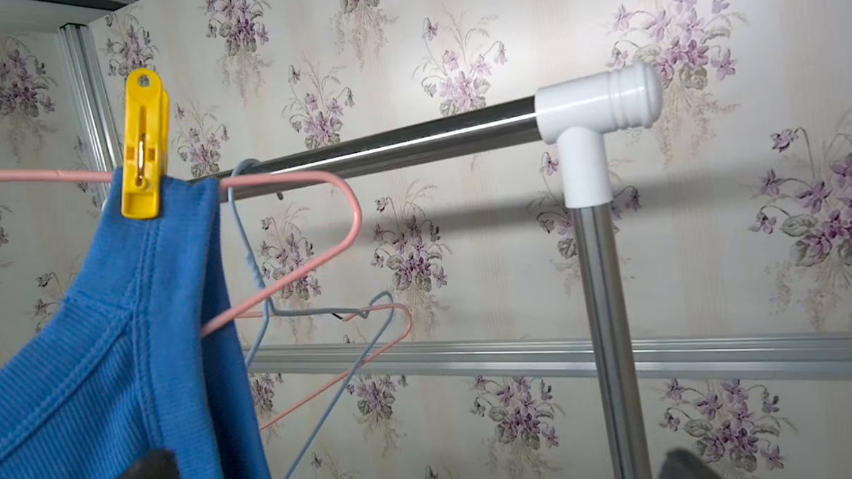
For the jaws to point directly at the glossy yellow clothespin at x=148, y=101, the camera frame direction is up.
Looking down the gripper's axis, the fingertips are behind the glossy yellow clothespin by 12.1 centimetres.
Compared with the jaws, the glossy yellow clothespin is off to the left.
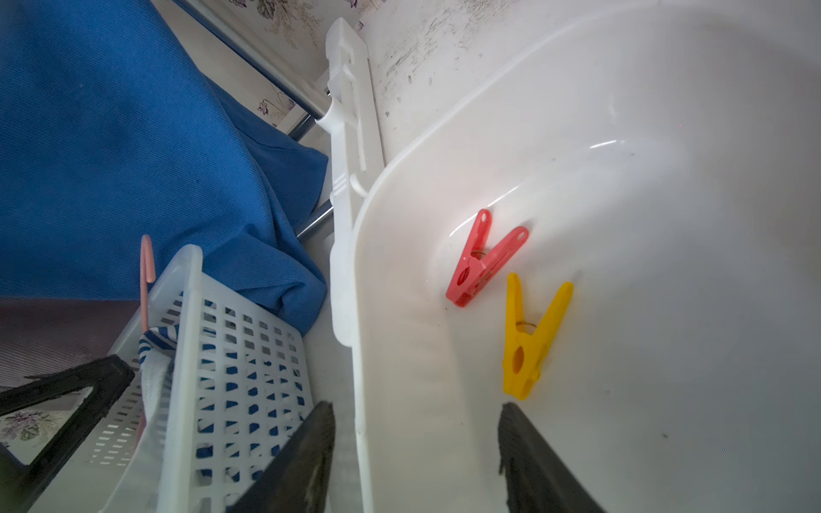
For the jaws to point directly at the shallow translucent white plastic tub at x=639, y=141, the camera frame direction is up.
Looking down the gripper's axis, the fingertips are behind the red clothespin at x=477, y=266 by 8.2 centimetres.
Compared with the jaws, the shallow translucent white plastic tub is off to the right.
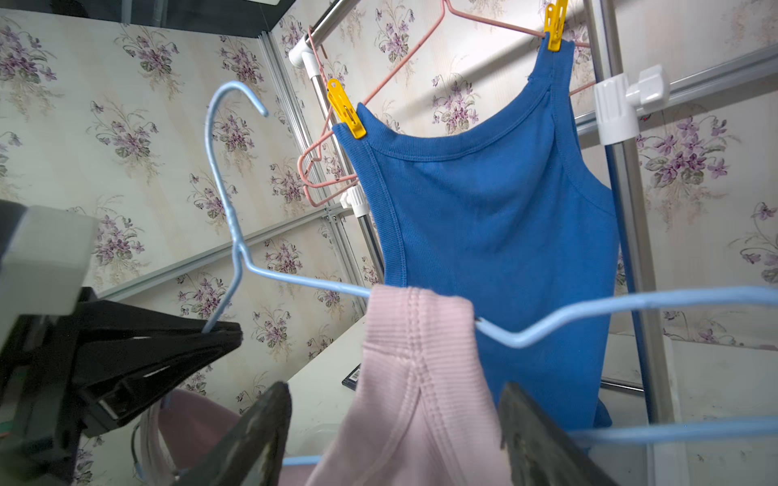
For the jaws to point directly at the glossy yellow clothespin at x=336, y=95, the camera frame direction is up.
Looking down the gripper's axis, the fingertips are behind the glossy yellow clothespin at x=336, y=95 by 22.9 centimetres.
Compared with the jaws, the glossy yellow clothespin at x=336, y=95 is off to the left.
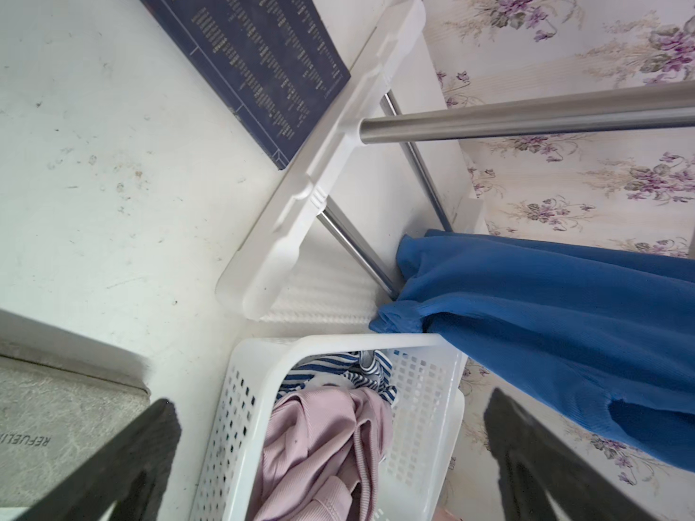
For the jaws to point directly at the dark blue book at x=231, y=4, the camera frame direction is up.
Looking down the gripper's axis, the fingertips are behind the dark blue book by 23.9 centimetres.
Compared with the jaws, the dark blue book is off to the left.
